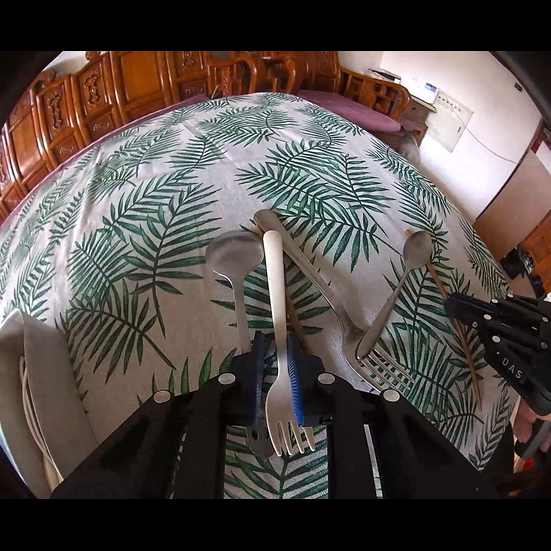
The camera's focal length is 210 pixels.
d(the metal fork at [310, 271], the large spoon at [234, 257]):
5.7 cm
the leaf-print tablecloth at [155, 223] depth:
16.6 cm
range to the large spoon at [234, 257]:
15.4 cm
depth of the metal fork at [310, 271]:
15.5 cm
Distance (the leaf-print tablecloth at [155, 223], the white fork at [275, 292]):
12.9 cm
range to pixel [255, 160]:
21.7 cm
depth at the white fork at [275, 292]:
13.8 cm
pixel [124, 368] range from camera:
11.2 cm
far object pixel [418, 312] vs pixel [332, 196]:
Pixel [332, 196]
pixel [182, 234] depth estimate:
16.3 cm
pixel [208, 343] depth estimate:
12.7 cm
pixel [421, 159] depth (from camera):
113.7 cm
